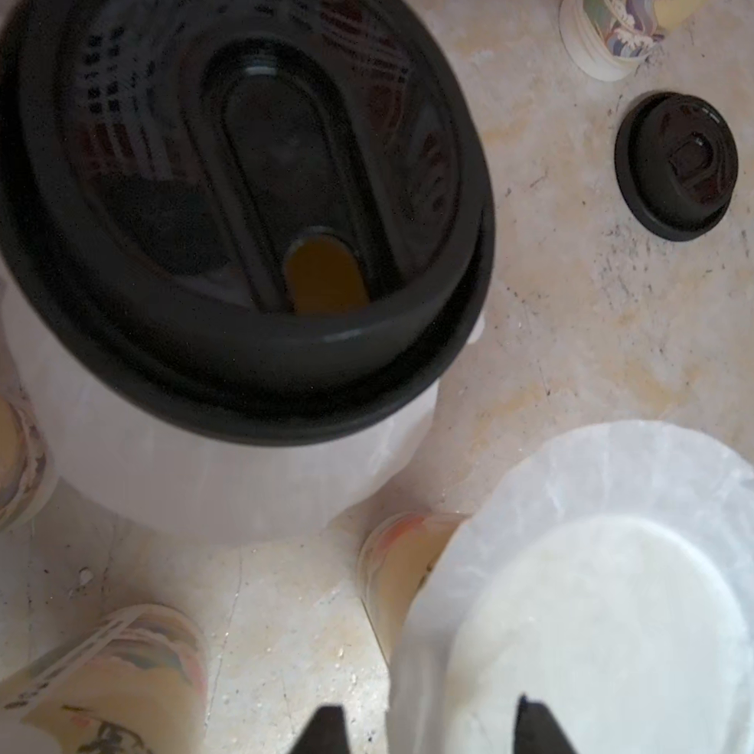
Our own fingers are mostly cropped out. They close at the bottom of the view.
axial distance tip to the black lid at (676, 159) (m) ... 0.30
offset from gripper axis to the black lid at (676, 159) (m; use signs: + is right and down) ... [+0.16, -0.09]
